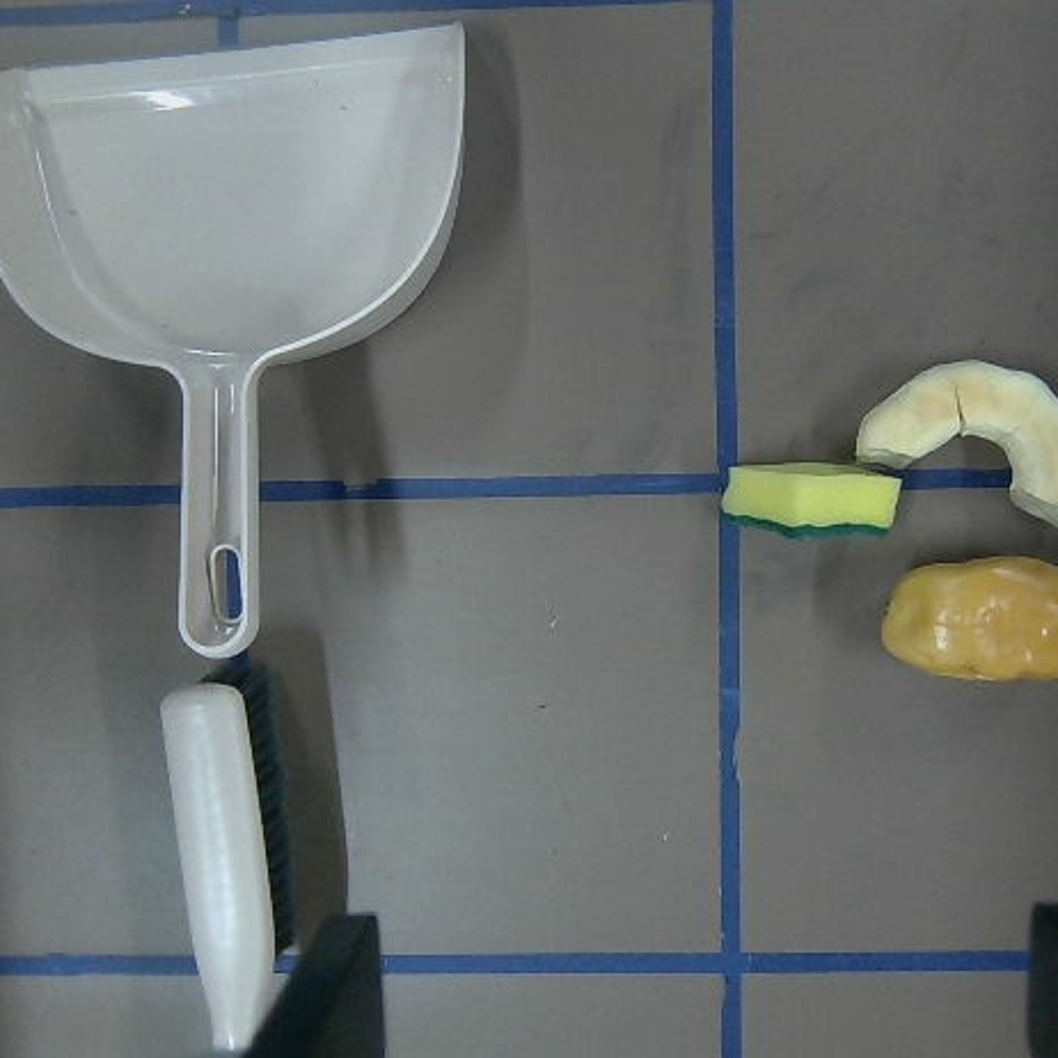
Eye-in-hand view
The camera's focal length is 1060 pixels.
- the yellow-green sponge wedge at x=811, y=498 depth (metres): 0.474
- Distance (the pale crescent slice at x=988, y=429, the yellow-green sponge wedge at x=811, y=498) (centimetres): 9.6
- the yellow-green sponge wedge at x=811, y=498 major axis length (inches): 3.2
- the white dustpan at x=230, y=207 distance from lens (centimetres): 52.3
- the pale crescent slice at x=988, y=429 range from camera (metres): 0.497
